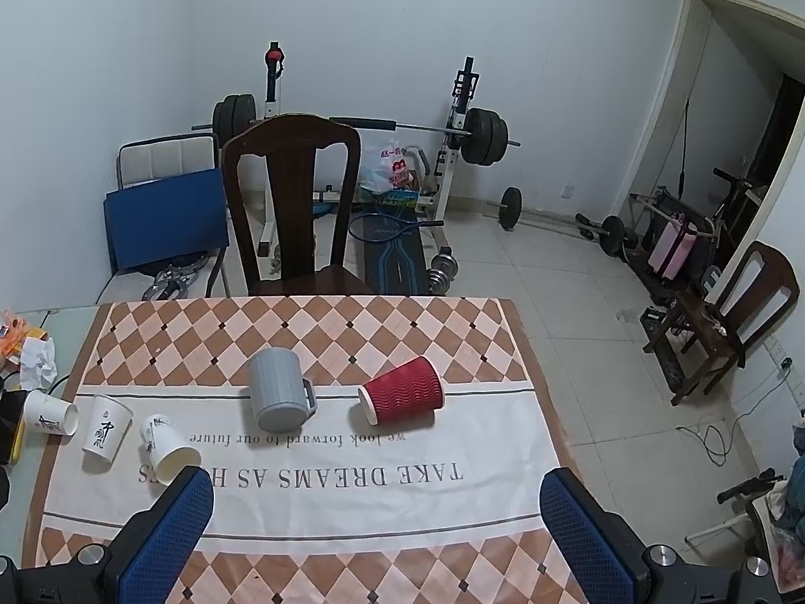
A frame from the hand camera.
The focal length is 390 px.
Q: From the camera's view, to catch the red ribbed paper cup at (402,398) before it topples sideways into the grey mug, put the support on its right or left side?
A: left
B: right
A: A: left
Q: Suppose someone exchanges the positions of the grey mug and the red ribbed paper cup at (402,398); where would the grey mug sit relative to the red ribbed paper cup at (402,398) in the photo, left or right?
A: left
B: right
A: B: right
